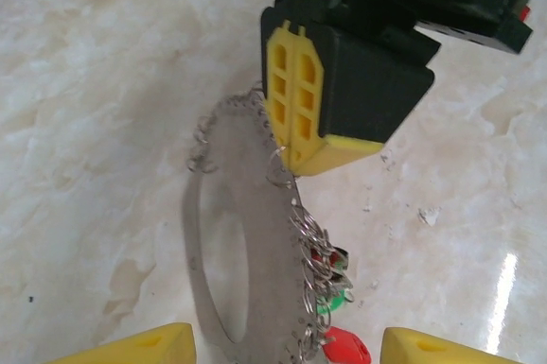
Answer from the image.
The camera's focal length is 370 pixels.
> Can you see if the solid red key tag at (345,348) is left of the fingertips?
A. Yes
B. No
B
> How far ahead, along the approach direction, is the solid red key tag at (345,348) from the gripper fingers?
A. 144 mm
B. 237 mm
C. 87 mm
C
